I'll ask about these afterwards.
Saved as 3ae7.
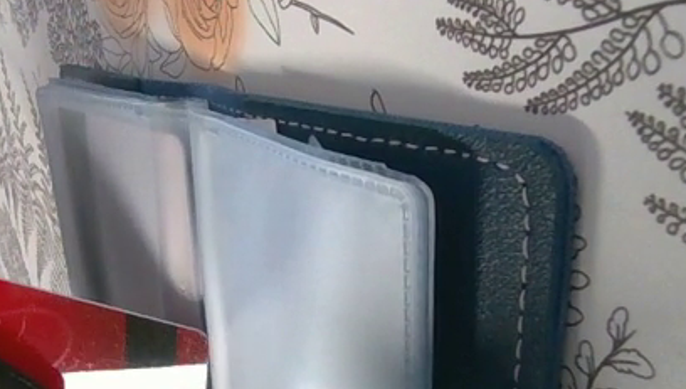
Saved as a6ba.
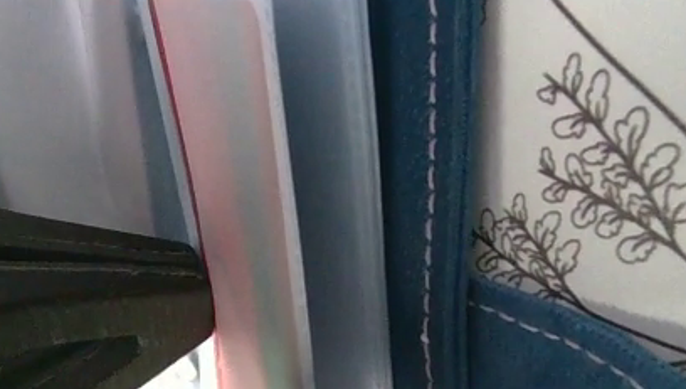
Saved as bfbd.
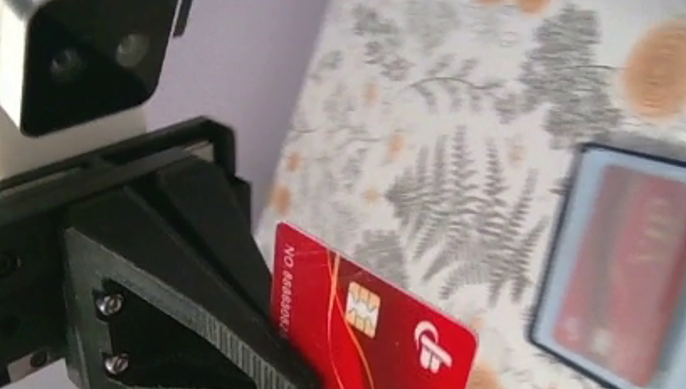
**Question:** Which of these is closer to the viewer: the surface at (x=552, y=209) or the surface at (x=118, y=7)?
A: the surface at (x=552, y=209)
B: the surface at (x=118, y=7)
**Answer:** B

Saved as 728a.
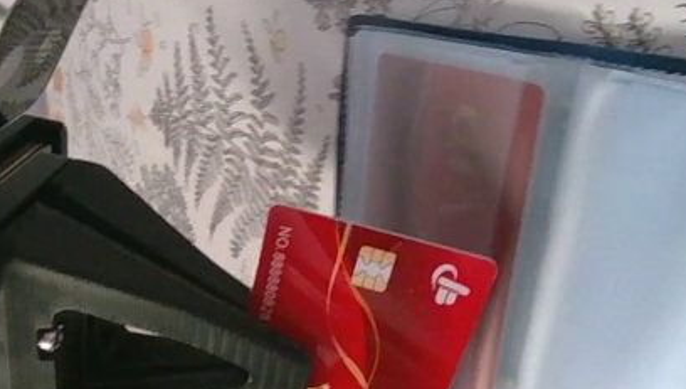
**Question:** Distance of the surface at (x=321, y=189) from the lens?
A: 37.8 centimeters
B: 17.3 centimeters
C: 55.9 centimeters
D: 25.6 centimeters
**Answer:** D

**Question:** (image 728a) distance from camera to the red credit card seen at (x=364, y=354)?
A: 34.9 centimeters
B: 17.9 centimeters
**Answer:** B

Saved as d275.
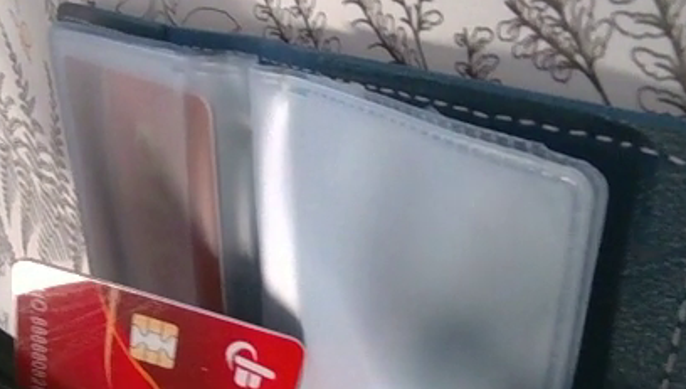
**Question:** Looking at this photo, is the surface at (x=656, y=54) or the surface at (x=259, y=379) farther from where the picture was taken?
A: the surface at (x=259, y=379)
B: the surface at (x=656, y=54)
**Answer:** A

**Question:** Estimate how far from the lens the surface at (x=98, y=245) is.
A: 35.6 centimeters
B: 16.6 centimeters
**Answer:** B

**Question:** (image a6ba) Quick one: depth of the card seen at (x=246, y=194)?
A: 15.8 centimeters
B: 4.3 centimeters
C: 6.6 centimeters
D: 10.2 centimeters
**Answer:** D

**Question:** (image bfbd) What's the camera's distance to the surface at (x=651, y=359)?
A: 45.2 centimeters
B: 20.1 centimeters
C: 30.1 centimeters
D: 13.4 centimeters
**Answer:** C

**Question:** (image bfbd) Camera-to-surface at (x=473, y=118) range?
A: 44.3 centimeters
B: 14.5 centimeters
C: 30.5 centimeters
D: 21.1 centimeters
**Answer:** A

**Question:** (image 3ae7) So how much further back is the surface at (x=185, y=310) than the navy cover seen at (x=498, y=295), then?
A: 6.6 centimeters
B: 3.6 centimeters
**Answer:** A

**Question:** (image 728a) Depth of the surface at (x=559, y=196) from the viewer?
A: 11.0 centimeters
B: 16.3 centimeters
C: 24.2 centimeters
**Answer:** B

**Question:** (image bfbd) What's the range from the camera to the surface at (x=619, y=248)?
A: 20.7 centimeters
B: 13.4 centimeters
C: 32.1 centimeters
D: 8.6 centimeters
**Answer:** C

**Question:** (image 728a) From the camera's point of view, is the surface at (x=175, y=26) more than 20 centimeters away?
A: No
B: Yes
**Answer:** B

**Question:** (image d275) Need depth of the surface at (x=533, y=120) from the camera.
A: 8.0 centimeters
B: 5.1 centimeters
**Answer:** A

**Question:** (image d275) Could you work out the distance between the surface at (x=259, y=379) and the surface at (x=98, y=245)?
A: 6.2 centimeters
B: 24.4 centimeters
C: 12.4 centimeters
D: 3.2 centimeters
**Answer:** A

